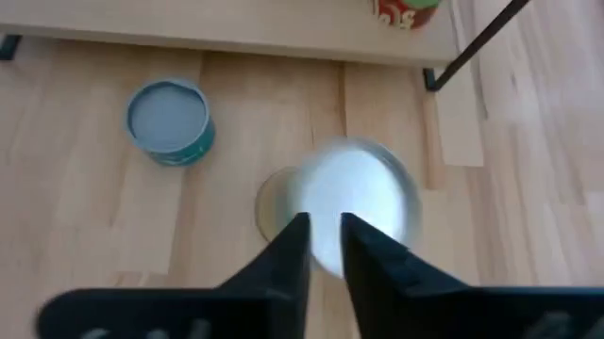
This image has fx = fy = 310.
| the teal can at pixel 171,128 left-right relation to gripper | left |
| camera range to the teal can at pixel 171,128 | 24 cm |
